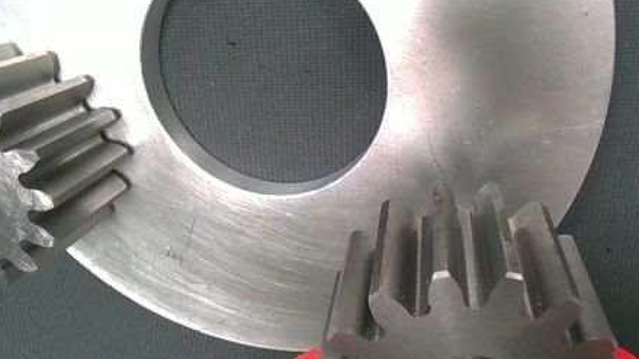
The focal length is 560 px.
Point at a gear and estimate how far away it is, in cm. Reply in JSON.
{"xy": [29, 180], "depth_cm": 9.8}
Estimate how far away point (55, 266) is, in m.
0.14
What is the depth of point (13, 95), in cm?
10.2
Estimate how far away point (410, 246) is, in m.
0.09
